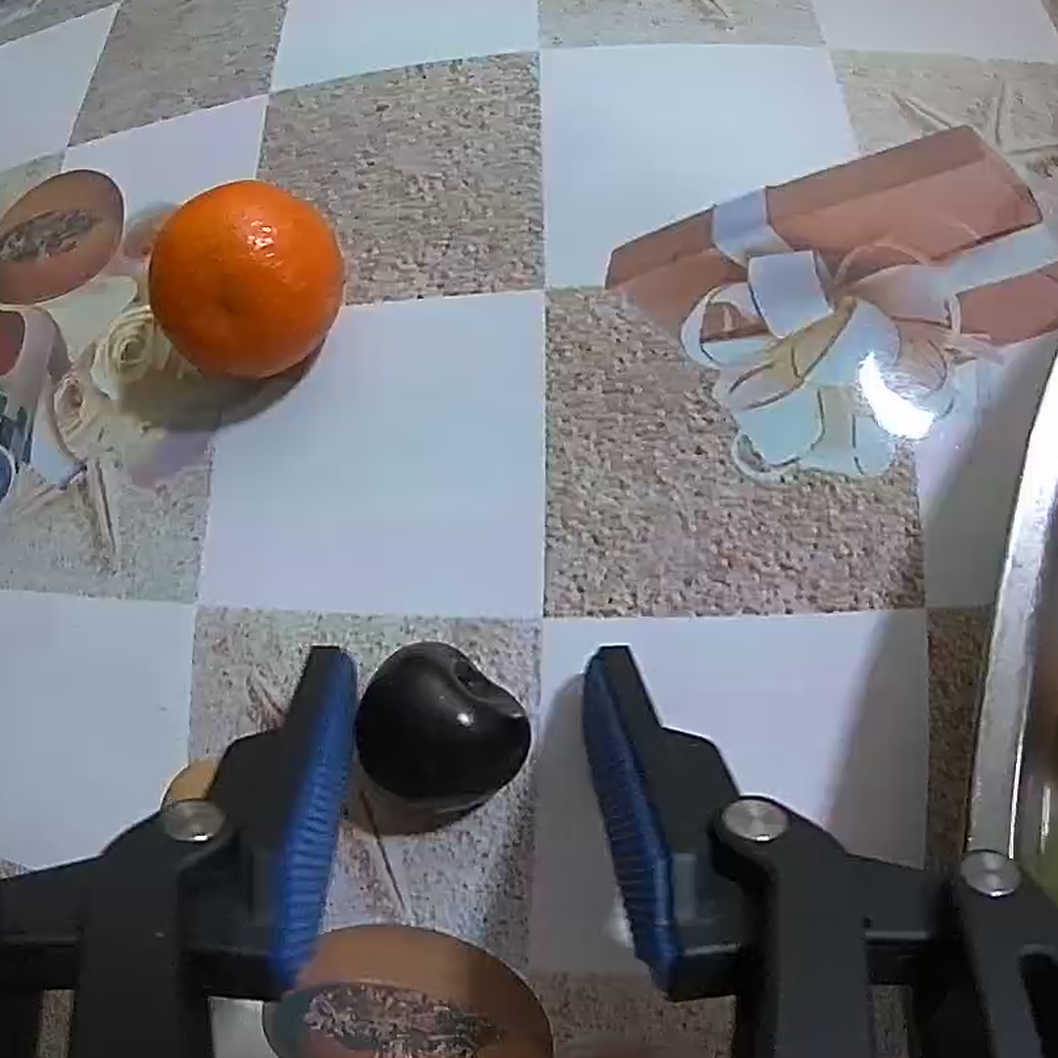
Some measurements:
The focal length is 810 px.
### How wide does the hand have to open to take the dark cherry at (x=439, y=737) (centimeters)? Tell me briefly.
Around 2.6 centimetres across.

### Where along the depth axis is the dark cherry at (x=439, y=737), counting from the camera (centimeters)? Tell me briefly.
Estimated at 11.5 centimetres.

